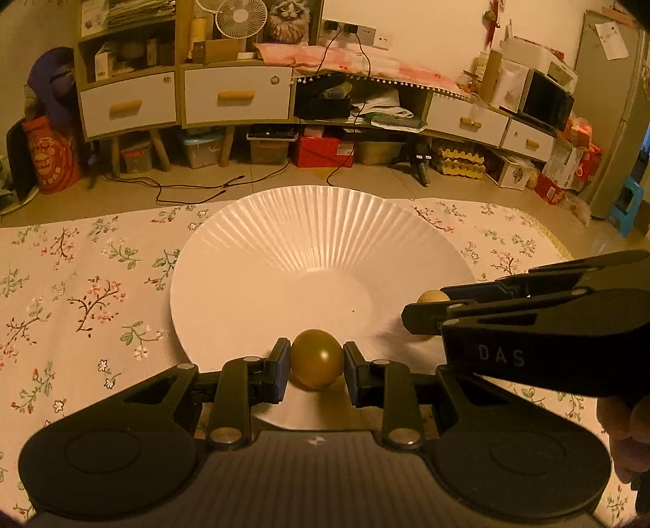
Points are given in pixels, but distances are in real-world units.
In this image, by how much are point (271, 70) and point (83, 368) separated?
2.783 ft

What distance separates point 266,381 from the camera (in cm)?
9.8

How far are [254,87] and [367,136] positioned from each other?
16.13 inches

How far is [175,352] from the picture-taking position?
0.506 feet

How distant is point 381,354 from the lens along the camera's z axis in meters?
0.159

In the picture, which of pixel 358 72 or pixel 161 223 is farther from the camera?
pixel 358 72

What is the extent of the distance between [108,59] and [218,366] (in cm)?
97.1

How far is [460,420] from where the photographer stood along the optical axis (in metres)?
0.060

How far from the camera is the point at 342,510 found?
4.0 centimetres

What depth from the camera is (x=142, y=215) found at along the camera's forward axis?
0.233 metres

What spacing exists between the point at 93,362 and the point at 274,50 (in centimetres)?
93.5

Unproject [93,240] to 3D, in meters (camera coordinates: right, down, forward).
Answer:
(-0.188, -0.032, 0.204)

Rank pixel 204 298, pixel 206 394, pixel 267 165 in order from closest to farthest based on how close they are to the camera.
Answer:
1. pixel 206 394
2. pixel 204 298
3. pixel 267 165

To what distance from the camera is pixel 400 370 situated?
9.2 cm

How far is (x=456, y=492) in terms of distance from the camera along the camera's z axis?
40 mm

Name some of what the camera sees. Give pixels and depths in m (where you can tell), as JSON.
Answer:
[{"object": "drawer cabinet", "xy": [236, 94], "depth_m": 0.724}, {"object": "smooth olive-brown round fruit", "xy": [316, 360], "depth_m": 0.125}, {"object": "pale fruit", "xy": [433, 297]}, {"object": "wide white ribbed plate", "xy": [293, 244], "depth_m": 0.210}]

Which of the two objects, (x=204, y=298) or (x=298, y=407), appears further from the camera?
(x=204, y=298)

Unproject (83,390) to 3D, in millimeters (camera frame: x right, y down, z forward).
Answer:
(-132, 64, 126)
